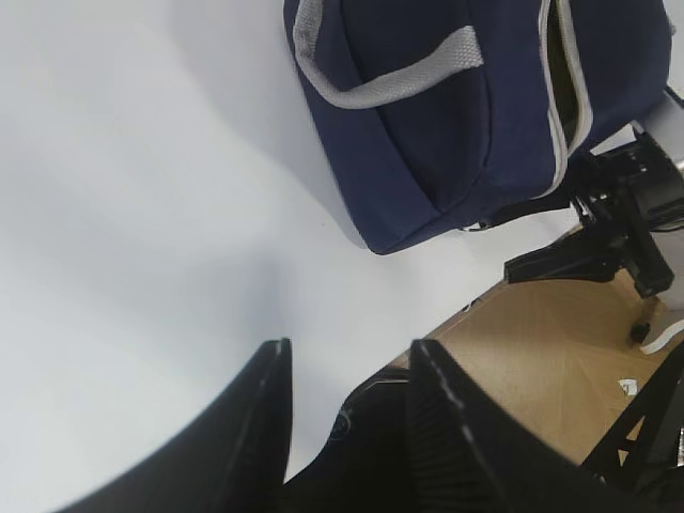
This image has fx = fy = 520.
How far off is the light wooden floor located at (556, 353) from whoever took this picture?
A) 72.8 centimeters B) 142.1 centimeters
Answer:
B
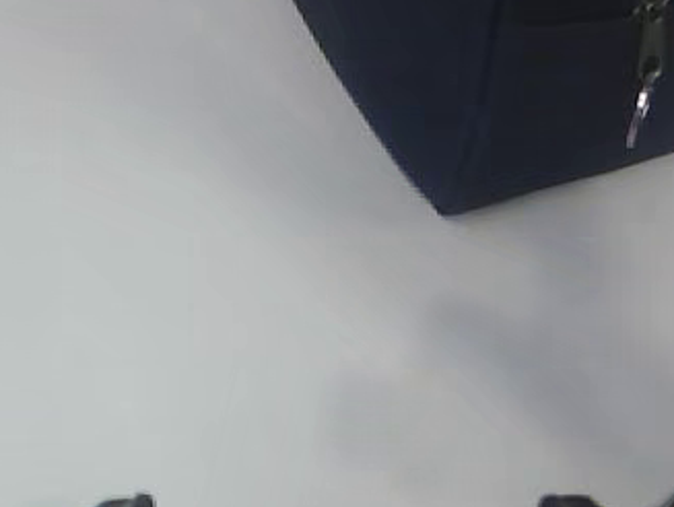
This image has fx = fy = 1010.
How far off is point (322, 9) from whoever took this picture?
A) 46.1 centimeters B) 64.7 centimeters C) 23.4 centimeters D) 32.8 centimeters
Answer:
A
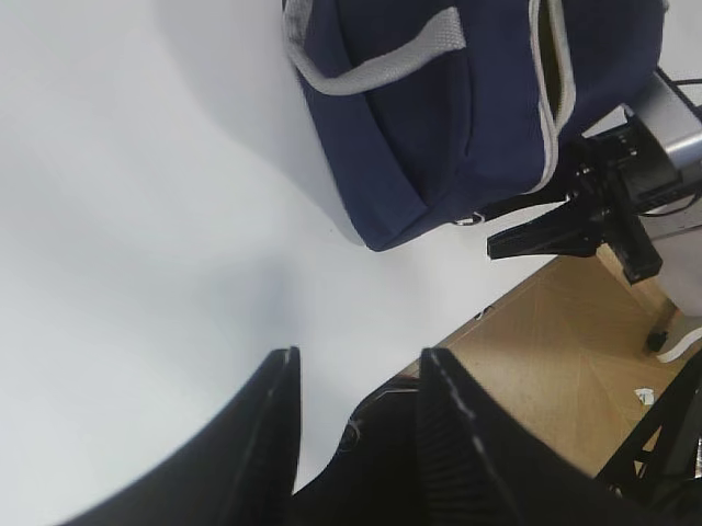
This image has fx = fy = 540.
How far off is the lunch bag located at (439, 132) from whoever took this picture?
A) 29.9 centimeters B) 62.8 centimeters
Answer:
A
